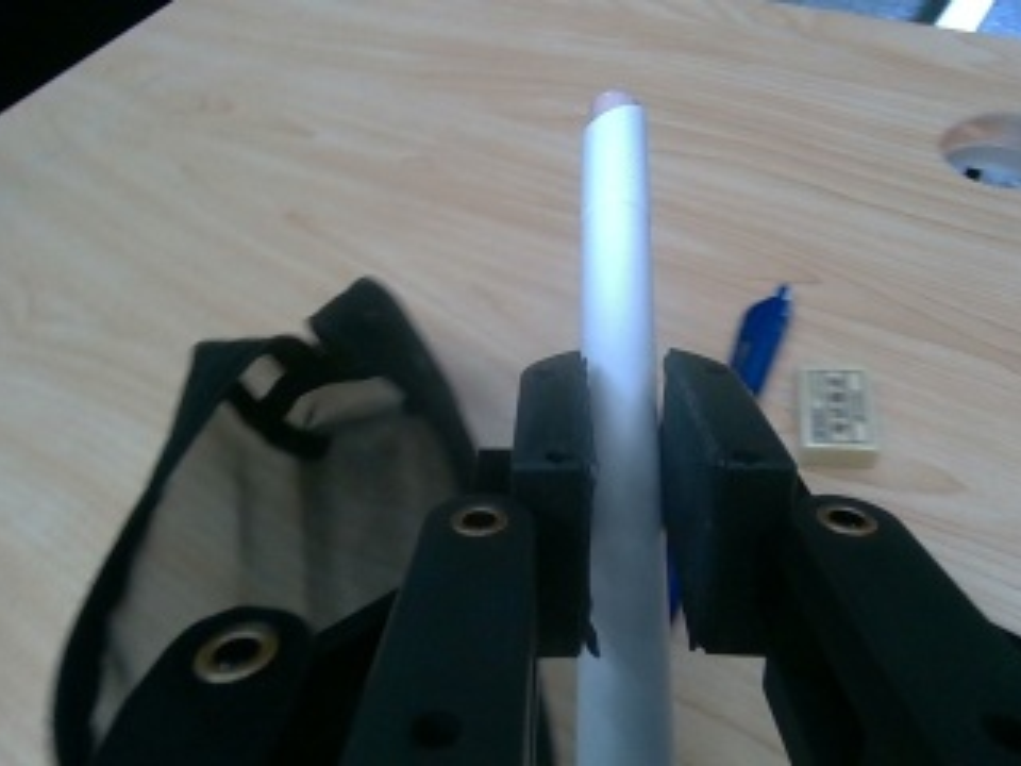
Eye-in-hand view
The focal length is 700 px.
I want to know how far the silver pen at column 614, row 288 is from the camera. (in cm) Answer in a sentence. The z-distance from the camera to the silver pen at column 614, row 288 is 11.1 centimetres.
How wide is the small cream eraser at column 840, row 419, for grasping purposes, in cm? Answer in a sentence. The breadth of the small cream eraser at column 840, row 419 is about 2.2 centimetres.
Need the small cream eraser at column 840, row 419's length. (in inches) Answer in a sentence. At its longest, the small cream eraser at column 840, row 419 measures roughly 1.3 inches.
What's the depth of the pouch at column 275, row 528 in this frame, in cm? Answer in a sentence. The distance between the lens and the pouch at column 275, row 528 is 23.8 centimetres.
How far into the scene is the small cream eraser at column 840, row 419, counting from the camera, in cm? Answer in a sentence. The camera is separated from the small cream eraser at column 840, row 419 by 21.7 centimetres.
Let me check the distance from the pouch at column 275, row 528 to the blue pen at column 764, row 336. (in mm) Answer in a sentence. The distance separating the pouch at column 275, row 528 and the blue pen at column 764, row 336 is roughly 182 millimetres.
